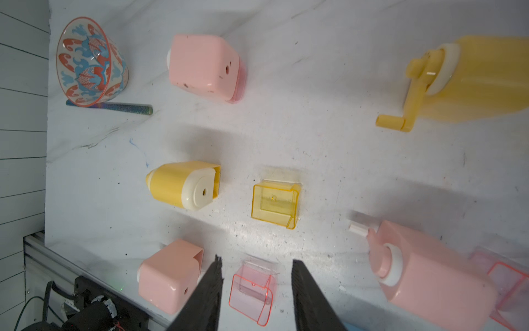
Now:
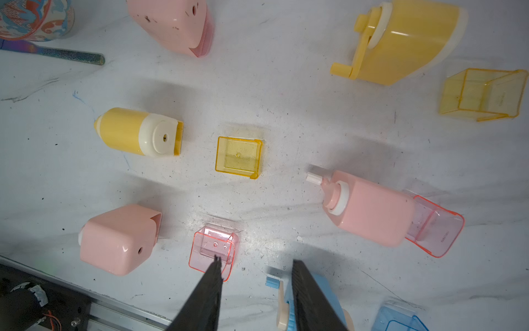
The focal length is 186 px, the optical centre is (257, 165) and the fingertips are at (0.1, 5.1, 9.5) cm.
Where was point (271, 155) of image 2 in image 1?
[308, 199]
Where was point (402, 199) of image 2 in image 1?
[479, 282]
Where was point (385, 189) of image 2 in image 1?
[453, 265]
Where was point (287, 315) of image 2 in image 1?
out of view
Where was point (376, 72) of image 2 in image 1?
[437, 115]
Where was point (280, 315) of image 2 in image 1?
out of view
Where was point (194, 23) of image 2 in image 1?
[228, 81]
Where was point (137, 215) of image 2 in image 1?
[182, 256]
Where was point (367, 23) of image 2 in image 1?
[425, 69]
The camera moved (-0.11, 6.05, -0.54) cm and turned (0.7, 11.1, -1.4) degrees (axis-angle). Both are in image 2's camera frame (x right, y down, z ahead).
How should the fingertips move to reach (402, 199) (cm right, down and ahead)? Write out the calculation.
Same point in image 1: (479, 282)
Lens distortion: small
Corrected for the turn = (479, 282) rotated by (-0.7, -11.1, 1.4) degrees = (406, 269)
Disparity in y = 269 − 199 = 70 px
Pixels from centre = 269 − 165 = 104 px
Depth = (focal length × move down − pixels from centre × move ahead) / disparity = (186 × 6.05 − 104 × (-0.54)) / 70 = (1125.3 − (-56.16)) / 70 = 1181.46 / 70 = 16.9 cm
Right of the camera ≈ 13.2 cm
Down from the camera ≈ 2.8 cm
Offset = (right, down, depth) − fingertips = (13.2, 2.8, 16.9) − (0.1, 5.1, 9.5) = (13.1, -2.3, 7.4) cm
Is that point where the fingertips would close? no
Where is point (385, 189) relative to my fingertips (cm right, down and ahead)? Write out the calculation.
Same point in image 1: (453, 265)
Lens distortion: small
Corrected for the turn = (453, 265) rotated by (-0.7, -11.1, 1.4) degrees = (388, 256)
Disparity in y = 256 − 189 = 67 px
Pixels from centre = 256 − 165 = 91 px
Depth = (focal length × move down − pixels from centre × move ahead) / disparity = (186 × 6.05 − 91 × (-0.54)) / 67 = (1125.3 − (-49.14)) / 67 = 1174.44 / 67 = 17.5 cm
Right of the camera ≈ 12.1 cm
Down from the camera ≈ 2.1 cm
Offset = (right, down, depth) − fingertips = (12.1, 2.1, 17.5) − (0.1, 5.1, 9.5) = (12.0, -3.0, 8.0) cm
Is that point where the fingertips would close? no
